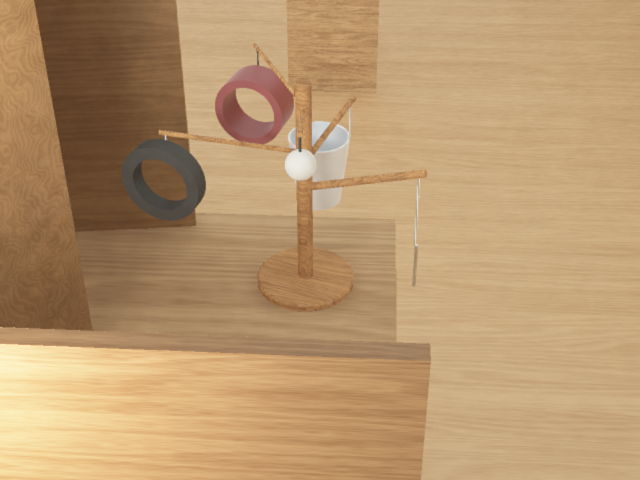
- the spot at <345, 297> distance from lens (metres): 1.43
- the ball at <300, 164> depth from viewpoint (metres): 1.23
- the spot at <109, 91> z distance from camera (metres): 1.43
